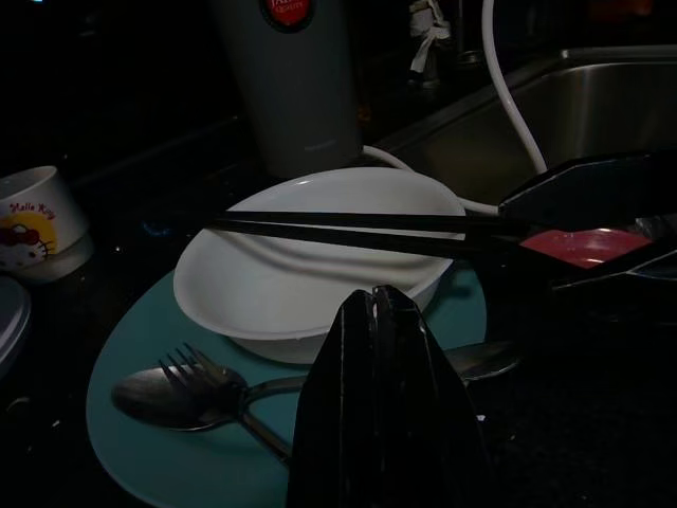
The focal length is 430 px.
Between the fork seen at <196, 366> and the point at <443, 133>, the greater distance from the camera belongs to the point at <443, 133>.
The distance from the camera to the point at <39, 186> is 36.8 cm.
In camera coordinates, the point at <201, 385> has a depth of 21.2 cm.
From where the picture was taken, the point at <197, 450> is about 18.4 cm away.
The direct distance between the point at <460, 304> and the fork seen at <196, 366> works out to 14.1 cm.
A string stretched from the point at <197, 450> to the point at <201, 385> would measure 3.4 cm.
